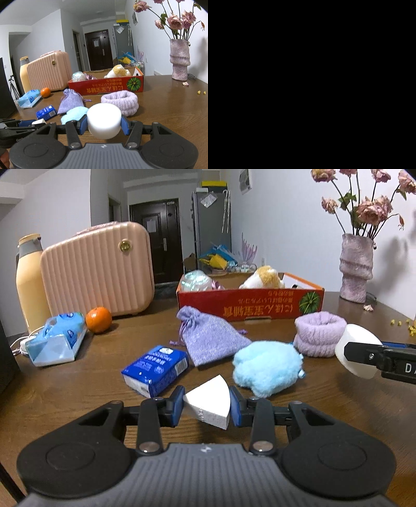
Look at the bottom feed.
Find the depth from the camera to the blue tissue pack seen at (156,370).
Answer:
approximately 22.2 centimeters
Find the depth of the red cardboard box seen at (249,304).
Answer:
approximately 38.4 centimeters
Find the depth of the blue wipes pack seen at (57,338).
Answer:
approximately 26.6 centimeters
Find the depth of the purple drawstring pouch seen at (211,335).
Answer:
approximately 28.5 centimeters
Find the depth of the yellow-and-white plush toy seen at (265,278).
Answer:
approximately 46.0 centimeters
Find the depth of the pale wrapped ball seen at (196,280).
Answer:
approximately 37.7 centimeters
